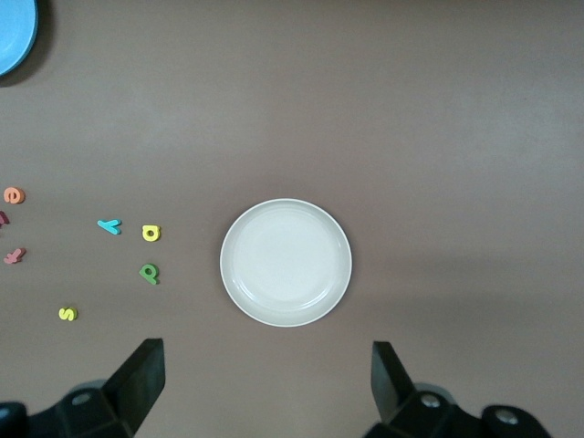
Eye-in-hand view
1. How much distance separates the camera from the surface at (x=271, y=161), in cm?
53.8
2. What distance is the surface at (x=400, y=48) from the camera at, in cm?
51.2
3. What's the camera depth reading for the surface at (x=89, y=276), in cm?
57.0
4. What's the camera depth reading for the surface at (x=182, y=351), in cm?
58.2
